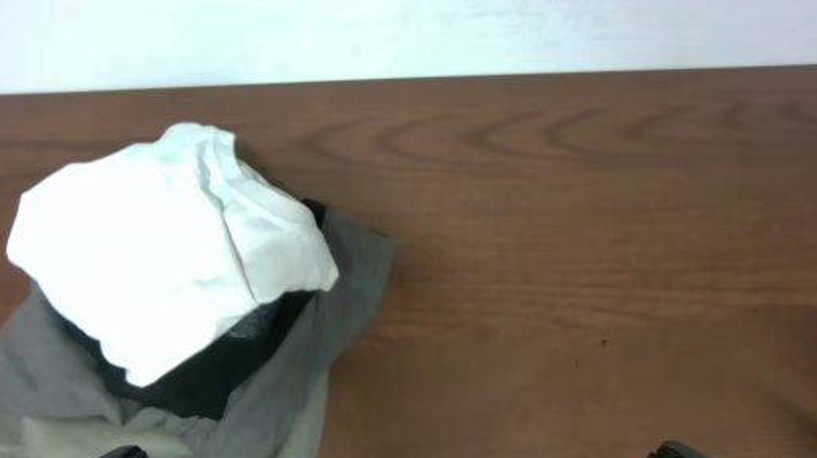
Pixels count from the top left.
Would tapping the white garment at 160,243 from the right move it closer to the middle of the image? No.
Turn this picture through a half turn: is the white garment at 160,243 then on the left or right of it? Right.
